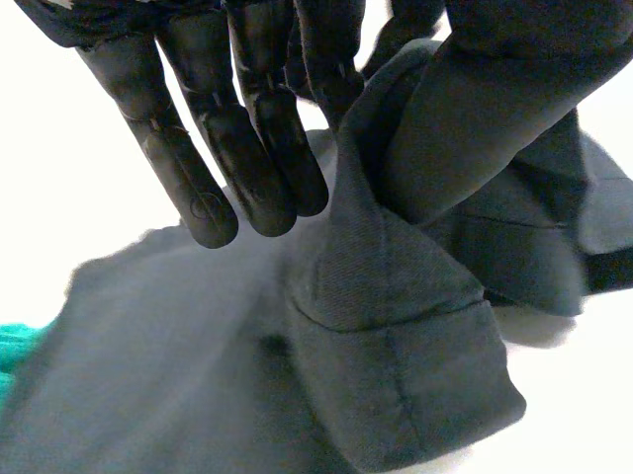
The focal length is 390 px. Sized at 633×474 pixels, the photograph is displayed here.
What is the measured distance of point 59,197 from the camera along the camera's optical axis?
63.2 cm

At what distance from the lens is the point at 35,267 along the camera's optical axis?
2.033 feet

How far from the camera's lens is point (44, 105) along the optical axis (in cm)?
60.8

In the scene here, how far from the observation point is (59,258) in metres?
0.64

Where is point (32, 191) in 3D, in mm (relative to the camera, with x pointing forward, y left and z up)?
(609, 452, 78)

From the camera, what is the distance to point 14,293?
0.61 metres

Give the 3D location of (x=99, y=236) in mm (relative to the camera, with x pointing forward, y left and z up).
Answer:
(670, 379, 7)

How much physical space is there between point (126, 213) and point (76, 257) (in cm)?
10.8

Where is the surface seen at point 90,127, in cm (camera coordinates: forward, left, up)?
(64.9, 38.3, 19.0)

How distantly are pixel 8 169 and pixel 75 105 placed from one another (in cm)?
14.4

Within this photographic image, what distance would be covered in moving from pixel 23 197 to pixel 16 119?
0.12 meters

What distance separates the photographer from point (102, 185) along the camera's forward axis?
0.67m

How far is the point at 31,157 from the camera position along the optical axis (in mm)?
605

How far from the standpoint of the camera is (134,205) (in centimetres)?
69.9

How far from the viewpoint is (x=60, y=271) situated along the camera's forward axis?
64.1 cm
